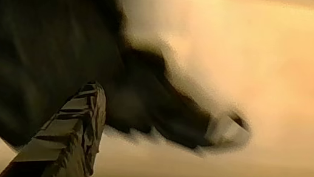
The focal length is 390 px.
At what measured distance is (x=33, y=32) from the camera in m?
0.291

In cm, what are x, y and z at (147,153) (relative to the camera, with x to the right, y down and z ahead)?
(-0.9, 6.2, 37.6)

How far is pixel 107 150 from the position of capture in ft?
1.229

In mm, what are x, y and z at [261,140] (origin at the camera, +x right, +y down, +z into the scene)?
(104, 51, 377)

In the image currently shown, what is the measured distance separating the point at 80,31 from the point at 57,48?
20 millimetres

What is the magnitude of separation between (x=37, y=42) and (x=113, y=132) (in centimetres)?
11.7

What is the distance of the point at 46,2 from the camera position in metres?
0.290

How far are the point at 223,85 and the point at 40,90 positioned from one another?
0.538 feet

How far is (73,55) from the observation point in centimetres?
29.2

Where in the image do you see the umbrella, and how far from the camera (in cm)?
[6, 41], 29.4 cm

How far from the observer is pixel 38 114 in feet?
0.997

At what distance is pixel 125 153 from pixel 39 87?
0.112m

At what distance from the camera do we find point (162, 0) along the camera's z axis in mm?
364

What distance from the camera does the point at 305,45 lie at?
0.370 meters

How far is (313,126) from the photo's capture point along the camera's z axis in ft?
1.239
